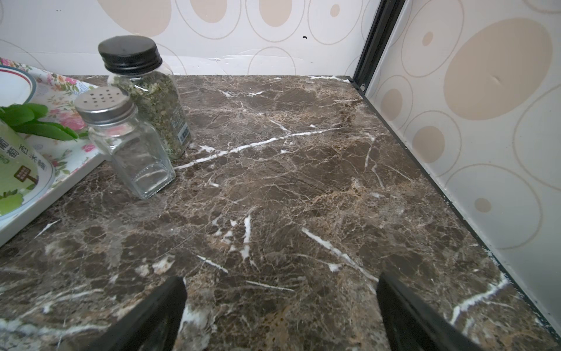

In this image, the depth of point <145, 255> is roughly 16.4 centimetres.
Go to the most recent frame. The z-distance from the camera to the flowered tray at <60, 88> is 27.9 centimetres.
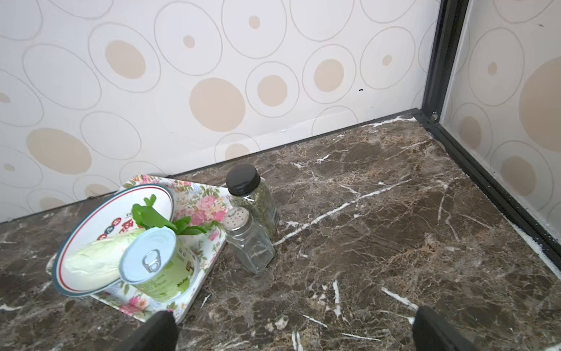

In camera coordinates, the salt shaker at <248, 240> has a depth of 28.9 centimetres.
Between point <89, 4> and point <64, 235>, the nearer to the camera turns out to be point <89, 4>.
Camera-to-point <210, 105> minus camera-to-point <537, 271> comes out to 24.1 centimetres.
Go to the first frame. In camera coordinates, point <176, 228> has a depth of 18.1 centimetres.
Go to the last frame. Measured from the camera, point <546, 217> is 31.0 centimetres away.
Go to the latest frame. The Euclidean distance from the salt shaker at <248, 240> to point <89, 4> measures 39.4 centimetres.
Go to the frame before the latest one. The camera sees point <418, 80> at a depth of 33.6 centimetres.
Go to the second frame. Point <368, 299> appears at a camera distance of 27.1 centimetres.
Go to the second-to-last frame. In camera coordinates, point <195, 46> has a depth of 36.1 centimetres.
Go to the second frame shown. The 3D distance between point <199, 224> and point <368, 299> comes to 27.9 centimetres.
